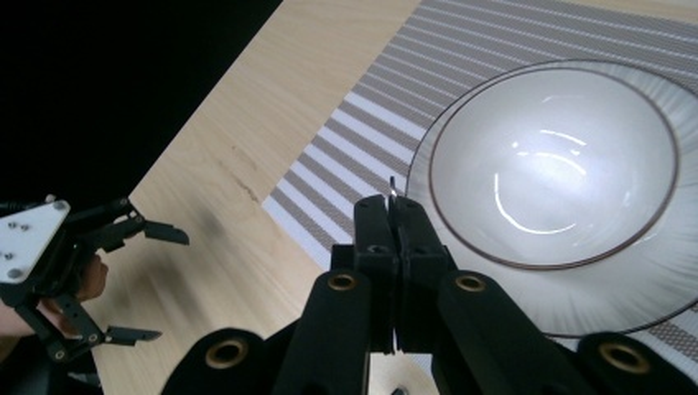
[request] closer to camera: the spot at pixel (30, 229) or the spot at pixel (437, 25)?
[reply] The spot at pixel (30, 229)
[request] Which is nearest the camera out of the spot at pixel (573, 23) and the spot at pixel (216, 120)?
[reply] The spot at pixel (573, 23)
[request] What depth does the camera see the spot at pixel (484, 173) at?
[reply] 23.9 centimeters
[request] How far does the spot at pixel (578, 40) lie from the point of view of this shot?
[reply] 27.8 centimeters
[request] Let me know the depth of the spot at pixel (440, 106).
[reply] 31.4 centimeters
